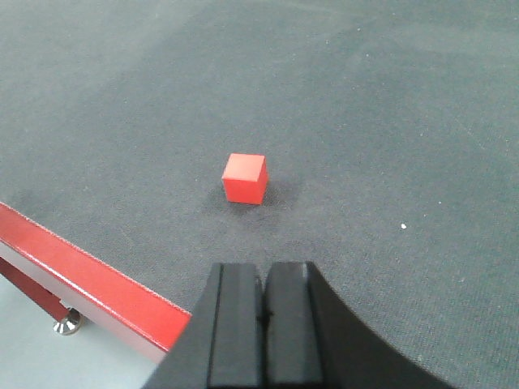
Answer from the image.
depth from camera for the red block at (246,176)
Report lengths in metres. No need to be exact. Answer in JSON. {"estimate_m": 0.37}
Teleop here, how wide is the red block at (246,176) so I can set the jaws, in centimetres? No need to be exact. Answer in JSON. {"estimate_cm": 4}
